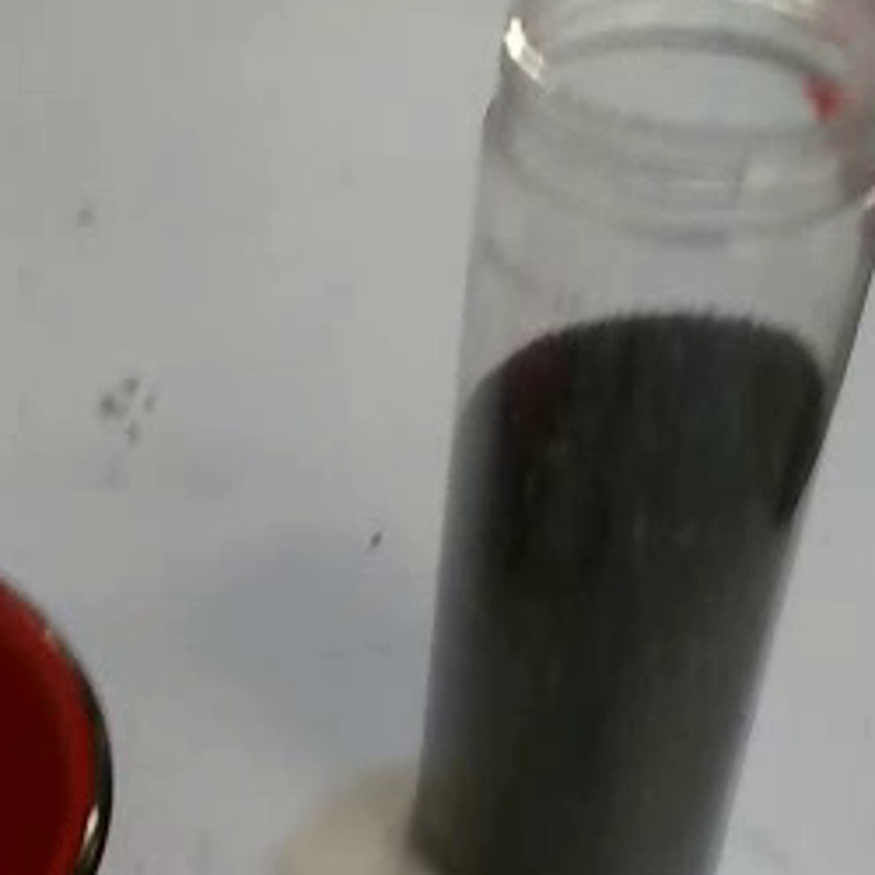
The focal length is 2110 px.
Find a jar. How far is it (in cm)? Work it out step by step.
Position in the image: (663, 537)
Edges: (459, 399), (809, 469)
Size in the image = √((809 − 459)² + (469 − 399)²) = 357 px
Actual size ≈ 5.9 cm
Distance = focal length × actual size / size in the image = 2110 × 5.9 / 357 = 34.9 cm
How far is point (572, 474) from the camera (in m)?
0.350
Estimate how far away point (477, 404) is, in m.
0.361
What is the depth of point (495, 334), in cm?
34.7
